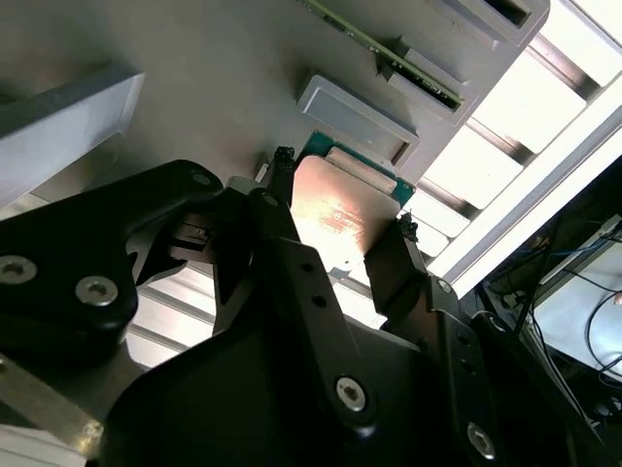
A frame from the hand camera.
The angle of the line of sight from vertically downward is 35 deg.
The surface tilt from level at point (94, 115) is 87 deg.
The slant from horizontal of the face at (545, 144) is 0 deg.
